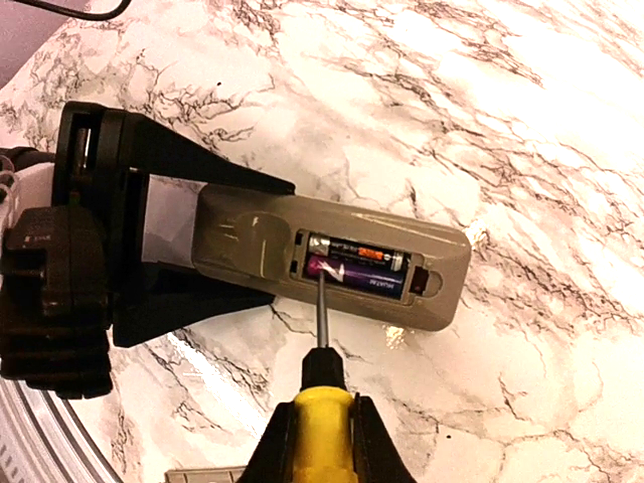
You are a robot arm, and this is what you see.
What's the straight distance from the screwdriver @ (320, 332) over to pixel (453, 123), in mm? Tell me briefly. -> Going straight from the screwdriver @ (320, 332) to pixel (453, 123) covers 152mm.
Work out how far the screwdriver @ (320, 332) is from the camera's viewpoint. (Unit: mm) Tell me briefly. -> The distance between the lens and the screwdriver @ (320, 332) is 120mm.
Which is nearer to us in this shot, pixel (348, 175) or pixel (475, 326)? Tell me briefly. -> Of pixel (348, 175) and pixel (475, 326), nearest the camera position is pixel (475, 326).
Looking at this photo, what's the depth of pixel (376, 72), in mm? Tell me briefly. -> From where the picture was taken, pixel (376, 72) is about 213mm away.
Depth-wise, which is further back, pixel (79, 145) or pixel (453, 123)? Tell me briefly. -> Of the pair pixel (79, 145) and pixel (453, 123), the one farther out is pixel (453, 123).
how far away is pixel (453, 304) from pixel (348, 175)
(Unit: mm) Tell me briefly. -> Pixel (348, 175) and pixel (453, 304) sit about 91mm from each other.
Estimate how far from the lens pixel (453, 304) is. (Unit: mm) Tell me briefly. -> Along the camera's viewing axis, pixel (453, 304) is 145mm out.
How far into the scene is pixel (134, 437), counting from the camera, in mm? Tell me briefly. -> Pixel (134, 437) appears at a camera distance of 165mm.
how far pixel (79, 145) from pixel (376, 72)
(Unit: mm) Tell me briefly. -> Taking depth into account, pixel (79, 145) and pixel (376, 72) are 184mm apart.
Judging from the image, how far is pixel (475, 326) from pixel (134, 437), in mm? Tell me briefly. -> Measured point to point, pixel (475, 326) and pixel (134, 437) are 202mm apart.
